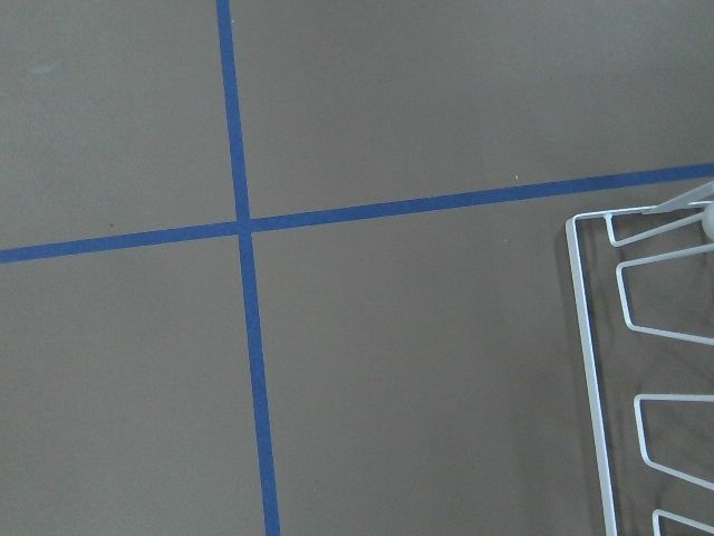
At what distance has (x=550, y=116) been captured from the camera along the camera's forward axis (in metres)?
0.384

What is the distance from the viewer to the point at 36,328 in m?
0.380

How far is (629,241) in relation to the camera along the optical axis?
1.207ft

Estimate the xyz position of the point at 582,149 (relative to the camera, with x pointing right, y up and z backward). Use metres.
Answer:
(0.166, 0.089, -0.380)

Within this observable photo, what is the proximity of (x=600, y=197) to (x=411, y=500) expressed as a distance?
0.254m

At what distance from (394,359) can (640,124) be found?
25.0 cm

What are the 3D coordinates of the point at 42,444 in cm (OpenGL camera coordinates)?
(-22.6, -12.6, -37.1)

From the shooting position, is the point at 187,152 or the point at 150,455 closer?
the point at 150,455

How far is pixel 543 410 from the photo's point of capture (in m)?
0.360

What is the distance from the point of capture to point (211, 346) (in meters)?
0.374

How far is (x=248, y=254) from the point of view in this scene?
0.381 m

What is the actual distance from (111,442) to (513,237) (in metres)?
0.324

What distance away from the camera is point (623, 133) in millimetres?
381

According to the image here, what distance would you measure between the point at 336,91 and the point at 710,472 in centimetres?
37.7

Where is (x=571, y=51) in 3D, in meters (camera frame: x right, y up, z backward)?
(0.162, 0.164, -0.389)

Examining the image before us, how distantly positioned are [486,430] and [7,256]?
374 mm

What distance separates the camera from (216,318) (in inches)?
14.81

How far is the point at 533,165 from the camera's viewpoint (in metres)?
0.380

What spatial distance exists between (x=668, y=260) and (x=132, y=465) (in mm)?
408
